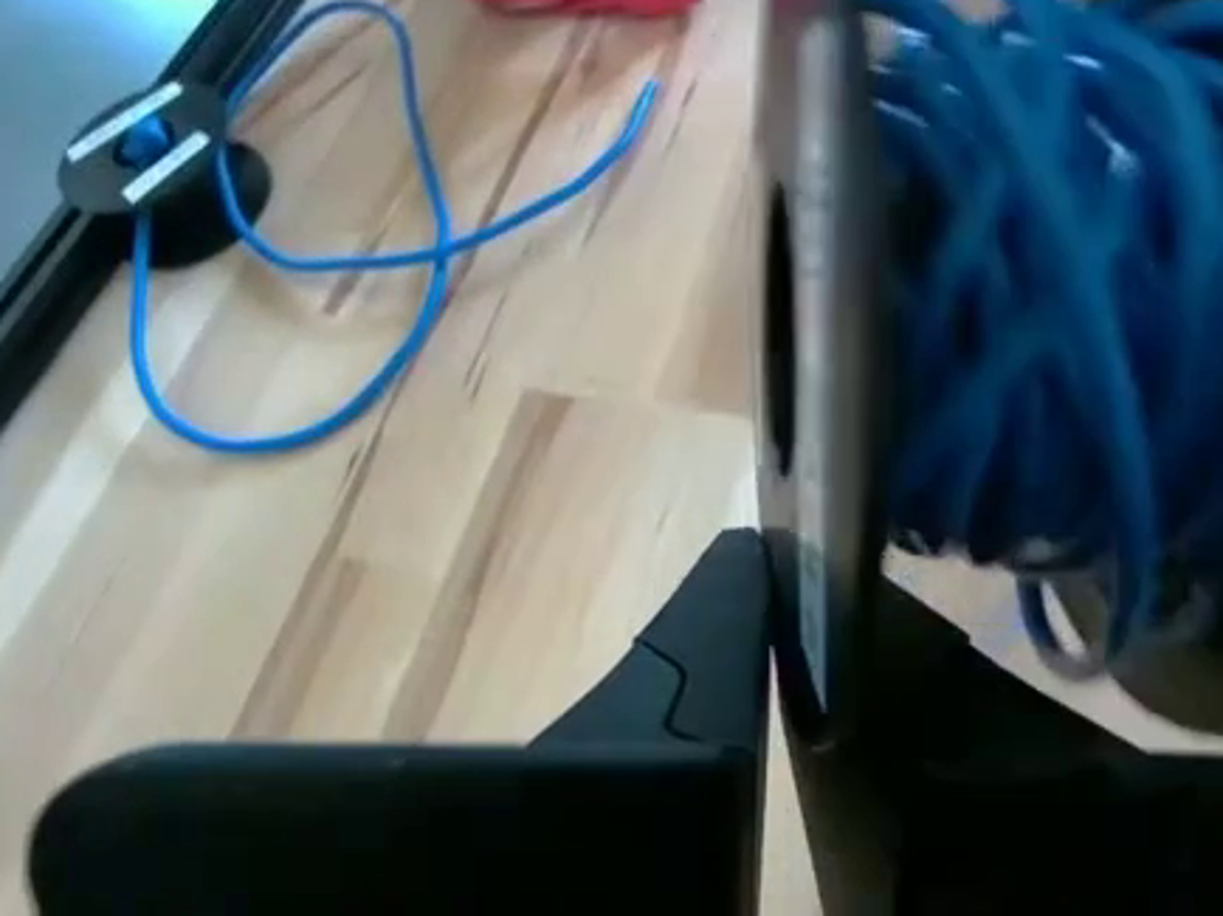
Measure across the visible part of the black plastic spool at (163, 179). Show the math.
Real size ≈ 5.8 cm
Opposite edges: (121, 222), (227, 116)
Size in pixels = √((227 - 121)² + (222 - 116)²) = 150 px
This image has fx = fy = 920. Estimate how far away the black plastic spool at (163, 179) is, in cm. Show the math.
Distance = focal length · real size / size in pixels = 920 · 5.8 / 150 = 35.6 cm
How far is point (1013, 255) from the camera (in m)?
0.070
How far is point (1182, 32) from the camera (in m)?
0.077
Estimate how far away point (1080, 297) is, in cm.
6.9
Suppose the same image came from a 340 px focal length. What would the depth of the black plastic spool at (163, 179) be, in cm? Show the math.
Distance = focal length · real size / size in pixels = 340 · 5.8 / 150 = 13.1 cm
